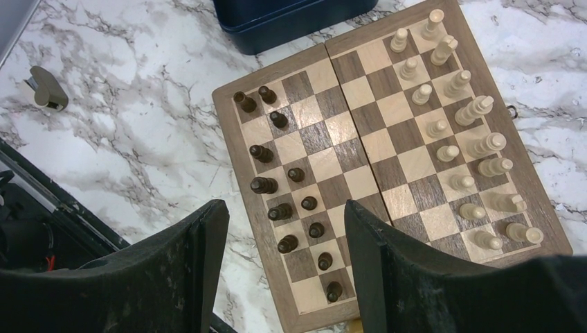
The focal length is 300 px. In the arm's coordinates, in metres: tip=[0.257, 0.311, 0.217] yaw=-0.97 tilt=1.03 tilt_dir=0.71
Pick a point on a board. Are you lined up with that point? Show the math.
Board: pixel (353, 139)
Where the gripper would land if lowered straight down: (321, 209)
Offset right in the picture ~ 0.036 m
Offset up in the picture ~ 0.074 m
Picture right, in the arm's axes = (cos(yaw), sin(yaw)) = (cos(-0.97), sin(-0.97)) = (0.565, -0.825)
Picture up, in the arm's axes = (-sin(yaw), cos(yaw)) = (0.825, 0.565)
Move = offset right * picture right + offset up * picture up = 0.036 * (0.565, -0.825) + 0.074 * (0.825, 0.565) = (0.081, 0.012) m
Goal = tip + move = (0.257, 0.311) + (0.081, 0.012) = (0.338, 0.323) m
Length of the move = sqrt(0.081**2 + 0.012**2) = 0.082 m
Lined up (within 0.02 m)? 0.082 >= 0.02, so no
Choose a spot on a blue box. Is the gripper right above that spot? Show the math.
Blue box: pixel (262, 23)
Where the gripper would land if lowered straight down: (321, 209)
Offset right in the picture ~ -0.055 m
Offset up in the picture ~ 0.195 m
Picture right, in the arm's axes = (cos(yaw), sin(yaw)) = (cos(-0.97), sin(-0.97)) = (0.565, -0.825)
Picture up, in the arm's axes = (-sin(yaw), cos(yaw)) = (0.825, 0.565)
Move = offset right * picture right + offset up * picture up = -0.055 * (0.565, -0.825) + 0.195 * (0.825, 0.565) = (0.130, 0.156) m
Goal = tip + move = (0.257, 0.311) + (0.130, 0.156) = (0.387, 0.467) m
Length of the move = sqrt(0.130**2 + 0.156**2) = 0.203 m
Lined up (within 0.02 m)? 0.203 >= 0.02, so no
